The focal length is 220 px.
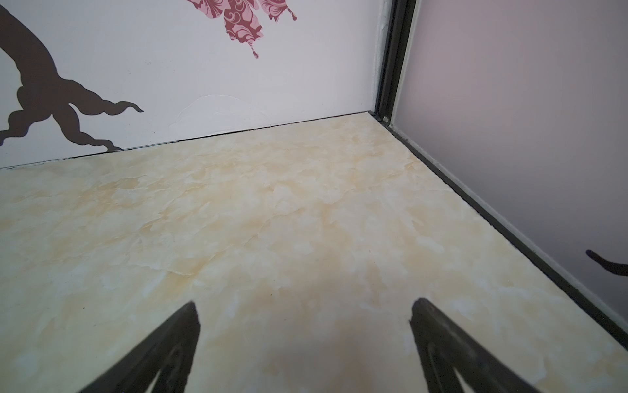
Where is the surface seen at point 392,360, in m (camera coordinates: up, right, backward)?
(-0.115, 0.062, -0.158)

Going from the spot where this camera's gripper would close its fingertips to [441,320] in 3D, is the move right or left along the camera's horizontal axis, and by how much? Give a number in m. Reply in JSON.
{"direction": "right", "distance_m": 0.049}

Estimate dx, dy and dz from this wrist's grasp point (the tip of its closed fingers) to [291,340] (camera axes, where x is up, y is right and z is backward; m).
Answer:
(-0.058, -0.012, -0.075)

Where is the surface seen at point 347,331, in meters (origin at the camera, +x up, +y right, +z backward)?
(-0.104, 0.032, -0.172)

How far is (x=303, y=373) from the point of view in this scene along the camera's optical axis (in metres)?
0.155

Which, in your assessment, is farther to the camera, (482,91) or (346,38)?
(346,38)

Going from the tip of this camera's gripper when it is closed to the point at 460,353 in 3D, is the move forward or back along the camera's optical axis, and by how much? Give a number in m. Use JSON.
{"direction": "back", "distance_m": 0.025}

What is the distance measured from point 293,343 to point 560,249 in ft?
1.018

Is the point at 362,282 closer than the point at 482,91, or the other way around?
the point at 362,282

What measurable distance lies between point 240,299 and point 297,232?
0.276 feet

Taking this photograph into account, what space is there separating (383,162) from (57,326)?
0.389 m

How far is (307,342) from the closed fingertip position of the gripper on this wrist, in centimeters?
9.4

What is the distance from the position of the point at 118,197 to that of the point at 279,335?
0.942ft

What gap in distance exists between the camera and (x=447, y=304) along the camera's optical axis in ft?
0.602

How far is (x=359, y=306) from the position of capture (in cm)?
18.5

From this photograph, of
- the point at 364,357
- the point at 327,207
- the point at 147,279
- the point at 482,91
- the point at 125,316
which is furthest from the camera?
the point at 482,91

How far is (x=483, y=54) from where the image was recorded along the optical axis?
0.969ft

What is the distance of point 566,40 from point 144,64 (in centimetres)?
56.1

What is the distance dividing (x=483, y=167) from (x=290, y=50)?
1.228ft

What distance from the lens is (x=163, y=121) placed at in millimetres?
428

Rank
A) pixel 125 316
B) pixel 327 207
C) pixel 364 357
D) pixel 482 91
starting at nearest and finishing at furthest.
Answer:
pixel 364 357
pixel 125 316
pixel 327 207
pixel 482 91

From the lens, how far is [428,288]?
0.637 feet

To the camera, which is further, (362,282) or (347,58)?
(347,58)

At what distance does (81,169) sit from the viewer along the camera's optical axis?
0.354m

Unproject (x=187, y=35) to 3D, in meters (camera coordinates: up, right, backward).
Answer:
(0.241, -0.199, -0.370)

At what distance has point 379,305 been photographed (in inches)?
7.31

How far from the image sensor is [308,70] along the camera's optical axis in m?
0.446
